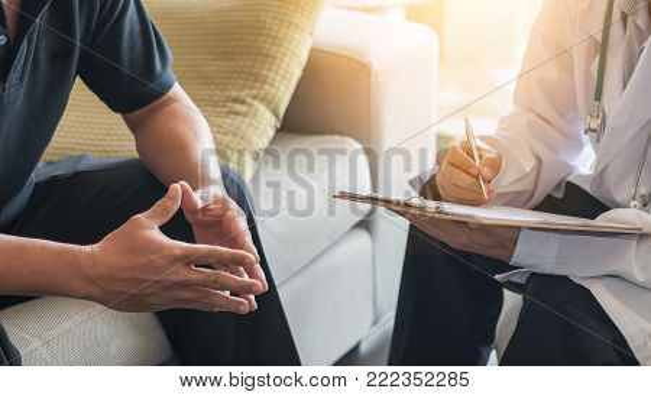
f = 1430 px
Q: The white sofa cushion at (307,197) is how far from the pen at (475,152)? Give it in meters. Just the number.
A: 0.39
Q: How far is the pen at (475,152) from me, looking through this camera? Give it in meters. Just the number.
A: 2.03
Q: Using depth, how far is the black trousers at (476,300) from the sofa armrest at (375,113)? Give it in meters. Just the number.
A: 0.49
